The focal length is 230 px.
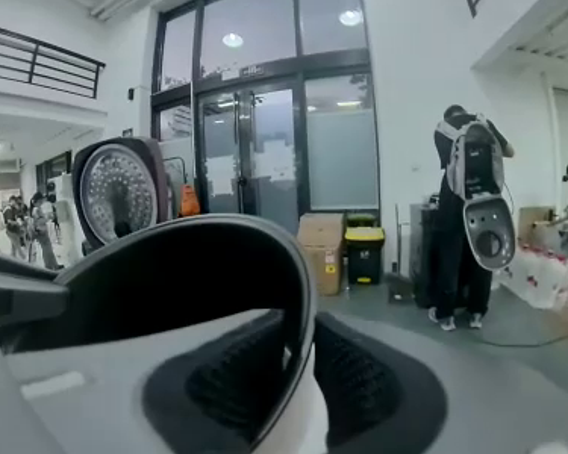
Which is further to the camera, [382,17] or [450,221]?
[382,17]

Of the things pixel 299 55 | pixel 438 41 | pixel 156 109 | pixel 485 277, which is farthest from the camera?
pixel 156 109

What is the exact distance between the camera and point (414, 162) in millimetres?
2179

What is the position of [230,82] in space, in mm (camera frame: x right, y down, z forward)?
(-767, -1978, 2771)

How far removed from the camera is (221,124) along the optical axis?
301.6cm

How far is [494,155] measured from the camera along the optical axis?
0.984 meters

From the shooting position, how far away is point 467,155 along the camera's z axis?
103.5 centimetres

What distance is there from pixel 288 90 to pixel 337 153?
1.067 meters

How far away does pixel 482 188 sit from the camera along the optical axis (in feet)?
3.522

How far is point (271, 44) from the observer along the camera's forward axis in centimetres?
256.3

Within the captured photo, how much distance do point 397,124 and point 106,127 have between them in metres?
4.570

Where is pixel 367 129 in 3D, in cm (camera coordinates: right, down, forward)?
(100.8, -118.0, 250.6)

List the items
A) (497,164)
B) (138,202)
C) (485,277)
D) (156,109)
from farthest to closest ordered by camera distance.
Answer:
(156,109)
(485,277)
(497,164)
(138,202)

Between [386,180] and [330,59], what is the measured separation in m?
1.691

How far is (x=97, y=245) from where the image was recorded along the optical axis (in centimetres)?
46.0

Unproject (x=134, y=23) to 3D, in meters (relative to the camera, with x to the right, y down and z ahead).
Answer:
(-2.783, -3.512, 2.774)

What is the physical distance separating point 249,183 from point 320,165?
3.280 feet

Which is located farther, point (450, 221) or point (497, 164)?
point (450, 221)

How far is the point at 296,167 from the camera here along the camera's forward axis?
2.848 m

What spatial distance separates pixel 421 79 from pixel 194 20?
3589 mm

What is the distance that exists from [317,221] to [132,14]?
4.943 meters

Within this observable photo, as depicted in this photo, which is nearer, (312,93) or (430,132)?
(430,132)

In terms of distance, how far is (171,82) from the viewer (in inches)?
122.57
